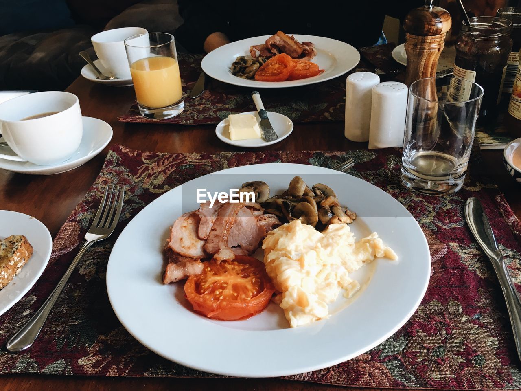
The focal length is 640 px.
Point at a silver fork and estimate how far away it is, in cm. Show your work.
Location: (90, 238)
Opposite edges: (16, 351), (123, 186)
Size in the image = √((123 − 16)² + (351 − 186)²) = 197 px
Real size ≈ 18.7 cm
Distance = focal length × real size ÷ size in the image = 640 × 18.7 ÷ 197 = 60.8 cm
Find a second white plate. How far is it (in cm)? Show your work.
Location: (324, 59)
Opposite edges: (200, 65), (358, 57)
Size in the image = √((358 − 200)² + (65 − 57)²) = 158 px
Real size ≈ 24.2 cm
Distance = focal length × real size ÷ size in the image = 640 × 24.2 ÷ 158 = 98.0 cm
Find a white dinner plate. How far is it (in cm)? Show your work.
Location: (268, 327)
Opposite edges: (109, 296), (429, 273)
Size in the image = √((429 − 109)² + (296 − 273)²) = 321 px
Real size ≈ 26.5 cm
Distance = focal length × real size ÷ size in the image = 640 × 26.5 ÷ 321 = 52.8 cm
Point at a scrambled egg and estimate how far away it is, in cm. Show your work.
Location: (316, 267)
Opposite edges: (274, 284), (379, 238)
Size in the image = √((379 − 274)² + (284 − 238)²) = 115 px
Real size ≈ 9.9 cm
Distance = focal length × real size ÷ size in the image = 640 × 9.9 ÷ 115 = 55.1 cm
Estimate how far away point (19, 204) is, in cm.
71.0
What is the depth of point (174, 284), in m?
0.57
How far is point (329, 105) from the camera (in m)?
0.87
